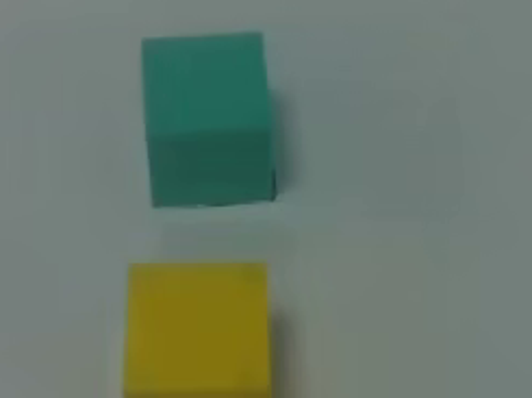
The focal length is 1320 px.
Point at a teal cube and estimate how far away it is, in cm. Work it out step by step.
Pixel: (211, 153)
Edges: (204, 38), (214, 205)
Size in the image = √((214 - 204)² + (205 - 38)²) = 167 px
True size ≈ 5.5 cm
Distance from the camera = focal length · true size / size in the image = 1320 · 5.5 / 167 = 43.5 cm
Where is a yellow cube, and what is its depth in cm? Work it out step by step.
Pixel: (196, 366)
Edges: (127, 357), (270, 357)
Size in the image = 270 - 127 = 143 px
True size ≈ 3.9 cm
Distance from the camera = focal length · true size / size in the image = 1320 · 3.9 / 143 = 36.0 cm
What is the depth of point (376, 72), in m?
0.48
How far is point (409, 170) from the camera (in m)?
0.45
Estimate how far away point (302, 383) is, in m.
0.40
